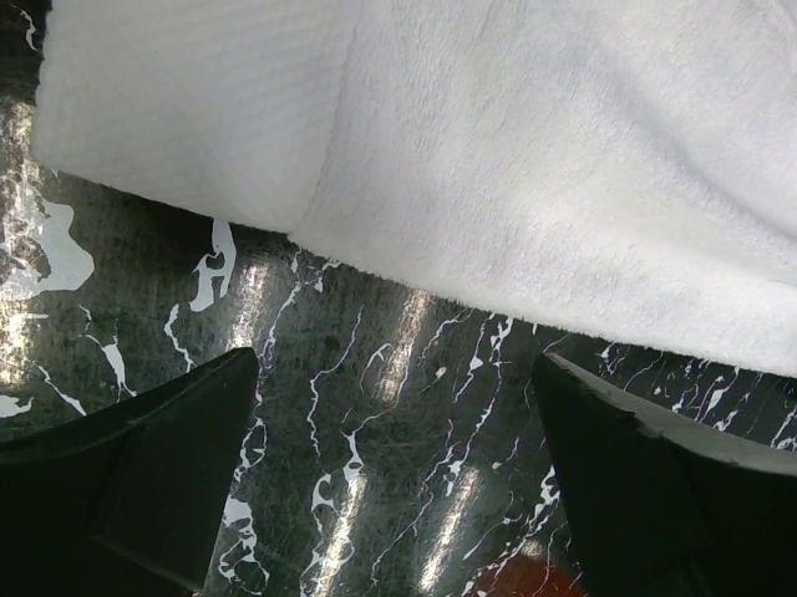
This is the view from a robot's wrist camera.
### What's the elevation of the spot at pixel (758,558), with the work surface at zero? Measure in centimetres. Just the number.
16.5

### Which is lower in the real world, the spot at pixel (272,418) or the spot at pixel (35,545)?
spot at pixel (272,418)

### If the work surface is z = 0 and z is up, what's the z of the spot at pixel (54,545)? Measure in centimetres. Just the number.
12.3

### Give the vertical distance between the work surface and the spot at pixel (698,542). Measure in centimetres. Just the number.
15.7

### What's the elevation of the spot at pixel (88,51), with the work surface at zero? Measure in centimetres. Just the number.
1.7

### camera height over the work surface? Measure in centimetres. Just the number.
18.4

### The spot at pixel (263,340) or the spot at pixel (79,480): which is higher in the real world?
spot at pixel (79,480)

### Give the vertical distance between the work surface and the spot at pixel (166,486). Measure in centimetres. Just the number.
10.1

